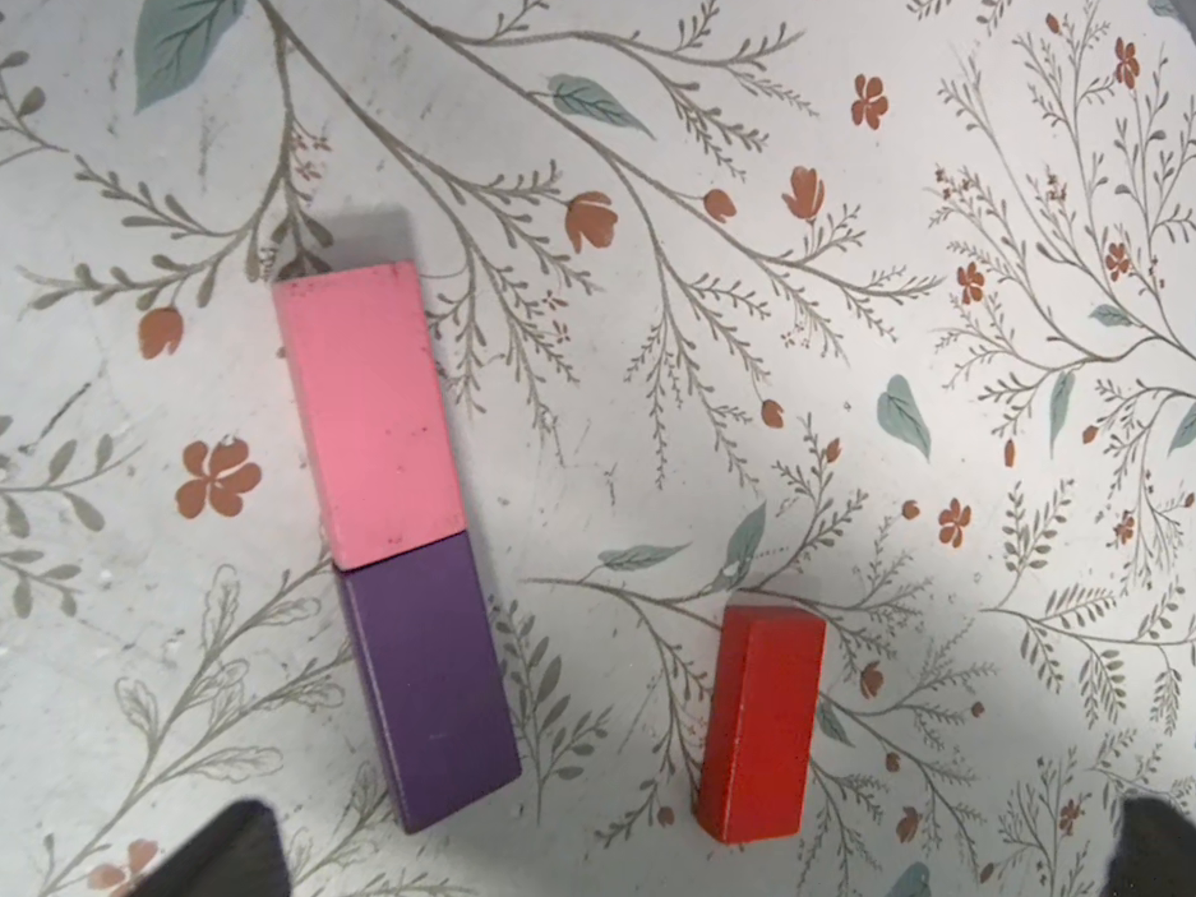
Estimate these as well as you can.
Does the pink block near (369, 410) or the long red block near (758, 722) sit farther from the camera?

The long red block

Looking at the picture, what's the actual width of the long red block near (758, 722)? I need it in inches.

1.3 in

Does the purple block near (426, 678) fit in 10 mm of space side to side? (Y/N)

N

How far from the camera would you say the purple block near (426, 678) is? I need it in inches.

7.6 in

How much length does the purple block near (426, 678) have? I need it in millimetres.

59 mm

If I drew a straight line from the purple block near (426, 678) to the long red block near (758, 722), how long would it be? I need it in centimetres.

9.9 cm

